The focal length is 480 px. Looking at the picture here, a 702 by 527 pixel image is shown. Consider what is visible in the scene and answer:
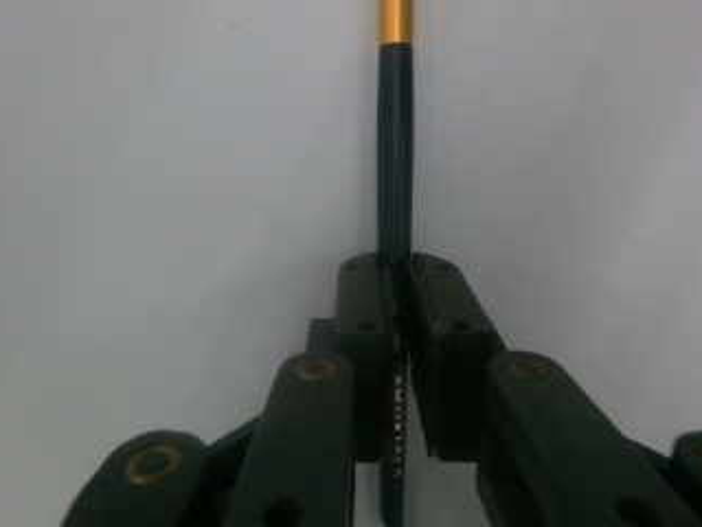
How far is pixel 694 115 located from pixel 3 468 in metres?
0.179

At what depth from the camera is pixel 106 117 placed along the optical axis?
104mm

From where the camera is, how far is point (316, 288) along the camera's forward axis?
108 millimetres

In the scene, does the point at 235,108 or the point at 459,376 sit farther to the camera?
the point at 235,108

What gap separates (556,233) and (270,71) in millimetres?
76

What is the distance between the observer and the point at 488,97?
110 mm

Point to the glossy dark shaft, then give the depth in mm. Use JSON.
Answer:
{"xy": [393, 198], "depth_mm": 97}

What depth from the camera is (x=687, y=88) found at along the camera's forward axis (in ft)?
0.372

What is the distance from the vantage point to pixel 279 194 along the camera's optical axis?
4.22 inches

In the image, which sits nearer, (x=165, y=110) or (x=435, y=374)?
(x=435, y=374)

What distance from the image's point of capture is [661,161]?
11.4 cm

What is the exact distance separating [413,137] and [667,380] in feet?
0.281

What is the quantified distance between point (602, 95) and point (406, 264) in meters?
0.066

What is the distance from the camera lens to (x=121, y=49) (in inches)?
4.08

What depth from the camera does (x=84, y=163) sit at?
0.104 meters

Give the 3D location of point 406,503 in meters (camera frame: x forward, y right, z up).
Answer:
(0.105, 0.012, -0.053)

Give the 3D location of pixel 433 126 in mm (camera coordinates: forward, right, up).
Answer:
(109, 19, 31)

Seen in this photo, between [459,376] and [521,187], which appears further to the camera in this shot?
[521,187]
